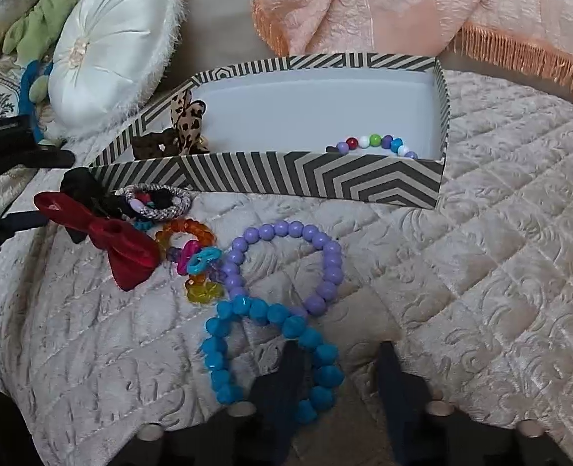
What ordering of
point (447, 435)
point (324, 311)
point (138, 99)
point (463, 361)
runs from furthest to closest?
point (138, 99) > point (324, 311) > point (463, 361) > point (447, 435)

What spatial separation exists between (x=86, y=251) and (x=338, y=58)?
1.103 ft

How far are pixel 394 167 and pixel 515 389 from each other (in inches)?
5.05

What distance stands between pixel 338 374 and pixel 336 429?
2.3 centimetres

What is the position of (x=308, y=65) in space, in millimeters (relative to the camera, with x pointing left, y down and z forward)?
(-19, -212, 345)

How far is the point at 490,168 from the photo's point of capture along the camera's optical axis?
0.627 ft

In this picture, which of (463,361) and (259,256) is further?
(259,256)

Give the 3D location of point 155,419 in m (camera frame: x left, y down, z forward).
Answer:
(0.067, 0.086, 0.118)

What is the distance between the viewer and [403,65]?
300 mm

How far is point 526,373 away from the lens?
0.302ft

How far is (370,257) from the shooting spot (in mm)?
158

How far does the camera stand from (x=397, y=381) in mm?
83

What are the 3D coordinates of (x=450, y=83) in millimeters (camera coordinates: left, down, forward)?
(-195, -198, 315)

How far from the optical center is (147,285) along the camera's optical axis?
181 millimetres

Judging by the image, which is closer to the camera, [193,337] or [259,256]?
[193,337]

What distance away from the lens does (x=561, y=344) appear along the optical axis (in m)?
0.09

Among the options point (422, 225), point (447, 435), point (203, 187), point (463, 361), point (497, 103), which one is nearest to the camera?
point (447, 435)

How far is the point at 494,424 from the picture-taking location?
0.271 feet

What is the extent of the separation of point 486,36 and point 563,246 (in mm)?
326

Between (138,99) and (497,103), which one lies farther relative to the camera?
(138,99)

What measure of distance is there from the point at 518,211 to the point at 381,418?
15.6 centimetres

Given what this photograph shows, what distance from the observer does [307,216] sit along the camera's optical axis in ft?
0.63

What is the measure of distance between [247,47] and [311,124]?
0.35m
